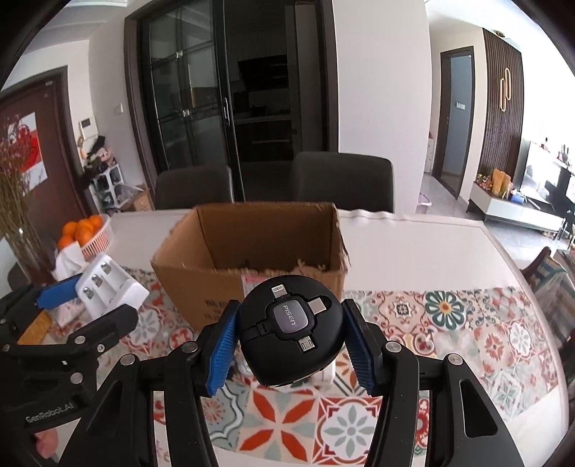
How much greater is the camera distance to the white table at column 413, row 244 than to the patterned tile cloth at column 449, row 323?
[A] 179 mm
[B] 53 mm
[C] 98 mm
A
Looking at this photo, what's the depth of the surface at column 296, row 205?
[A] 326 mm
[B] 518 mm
A
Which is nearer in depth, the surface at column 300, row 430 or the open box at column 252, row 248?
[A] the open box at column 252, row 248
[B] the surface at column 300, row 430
B
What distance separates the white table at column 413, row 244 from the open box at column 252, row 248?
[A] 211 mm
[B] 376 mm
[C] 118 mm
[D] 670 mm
B
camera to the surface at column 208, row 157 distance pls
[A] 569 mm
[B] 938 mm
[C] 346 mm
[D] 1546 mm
D
